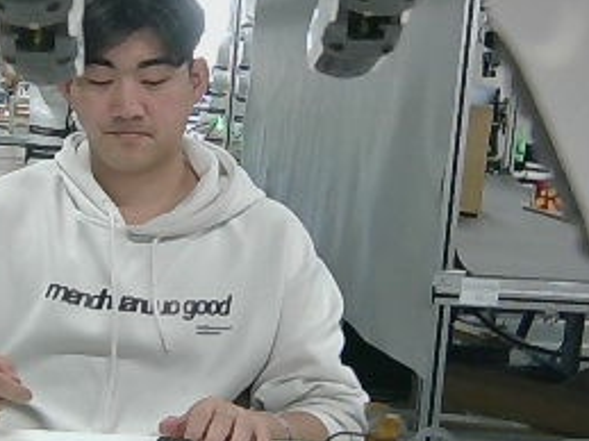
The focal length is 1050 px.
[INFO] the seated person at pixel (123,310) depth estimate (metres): 1.30
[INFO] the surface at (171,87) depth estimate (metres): 1.23
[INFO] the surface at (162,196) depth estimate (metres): 1.35
